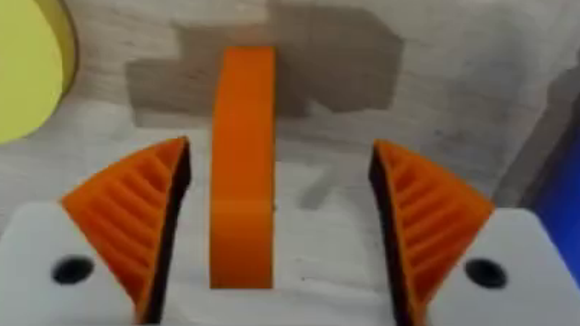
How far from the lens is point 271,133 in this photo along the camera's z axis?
17.3 centimetres

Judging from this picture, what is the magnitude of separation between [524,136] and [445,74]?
5.1cm

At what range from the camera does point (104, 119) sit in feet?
0.76

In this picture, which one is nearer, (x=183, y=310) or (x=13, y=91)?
(x=13, y=91)

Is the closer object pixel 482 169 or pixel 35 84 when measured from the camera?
pixel 35 84

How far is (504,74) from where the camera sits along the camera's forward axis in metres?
0.22

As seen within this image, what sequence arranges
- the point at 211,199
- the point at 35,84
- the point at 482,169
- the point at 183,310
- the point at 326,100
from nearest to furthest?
the point at 211,199
the point at 35,84
the point at 326,100
the point at 482,169
the point at 183,310

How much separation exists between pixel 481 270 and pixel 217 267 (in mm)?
77

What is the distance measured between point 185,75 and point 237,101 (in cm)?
4.9

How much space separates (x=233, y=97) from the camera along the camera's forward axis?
180 mm

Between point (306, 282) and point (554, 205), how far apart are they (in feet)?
0.44

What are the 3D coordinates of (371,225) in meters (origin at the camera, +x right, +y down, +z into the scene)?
(0.041, 0.032, 0.275)

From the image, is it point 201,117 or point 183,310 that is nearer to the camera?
point 201,117

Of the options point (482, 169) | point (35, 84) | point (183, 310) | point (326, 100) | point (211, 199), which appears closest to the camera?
point (211, 199)

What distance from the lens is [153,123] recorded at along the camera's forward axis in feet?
0.76

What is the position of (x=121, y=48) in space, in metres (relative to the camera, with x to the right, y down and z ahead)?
(-0.068, -0.047, 0.209)

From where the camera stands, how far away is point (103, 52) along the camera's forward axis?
0.21 m

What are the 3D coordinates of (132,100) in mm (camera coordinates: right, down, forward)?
(-69, -27, 225)

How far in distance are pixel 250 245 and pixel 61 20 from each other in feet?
0.37

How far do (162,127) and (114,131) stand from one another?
0.073ft

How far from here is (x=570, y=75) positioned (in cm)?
22.1

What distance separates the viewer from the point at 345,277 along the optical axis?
30.0 cm

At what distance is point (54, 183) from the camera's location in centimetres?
25.4
